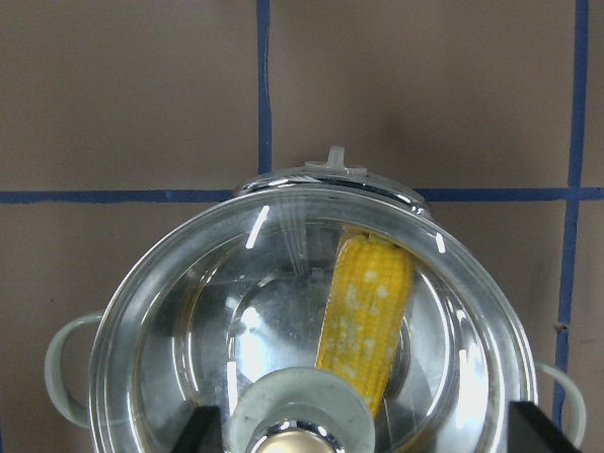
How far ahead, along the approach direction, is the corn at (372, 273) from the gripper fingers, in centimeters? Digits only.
13.0

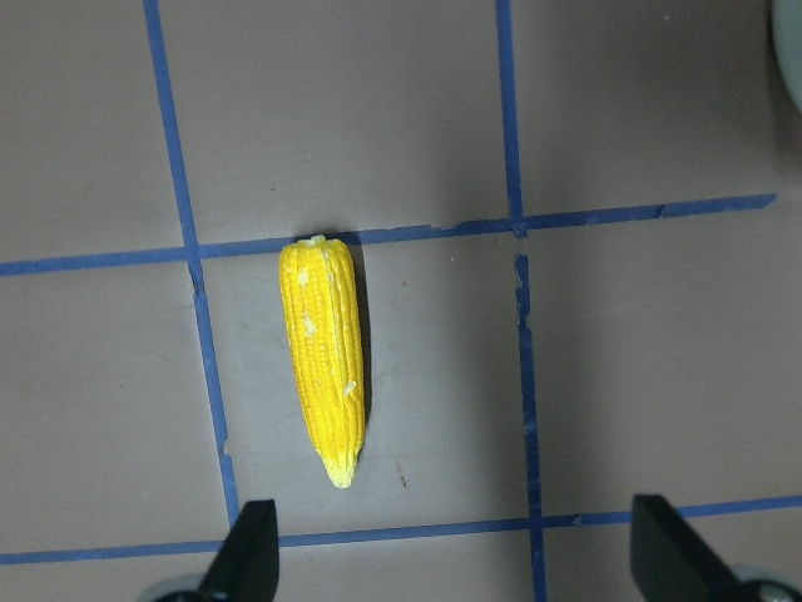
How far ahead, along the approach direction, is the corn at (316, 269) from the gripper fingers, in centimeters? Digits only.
21.4

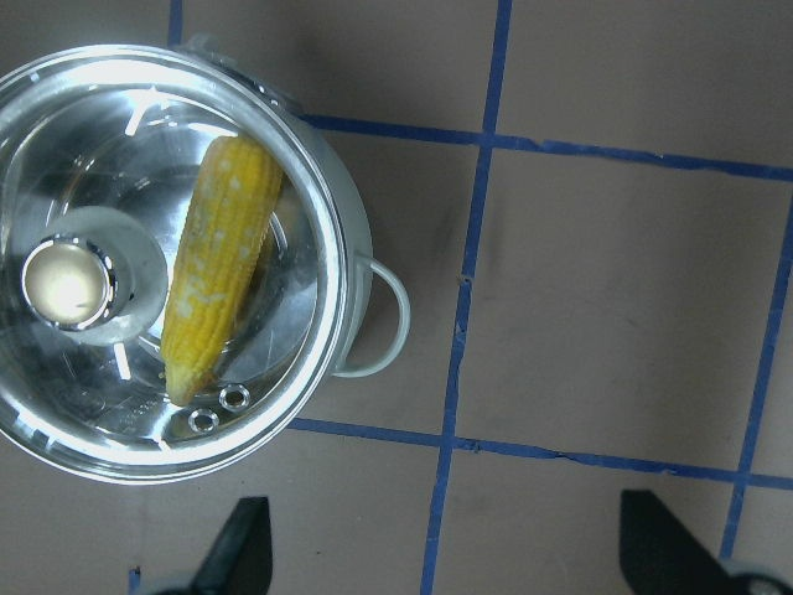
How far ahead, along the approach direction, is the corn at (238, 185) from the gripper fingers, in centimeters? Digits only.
19.7

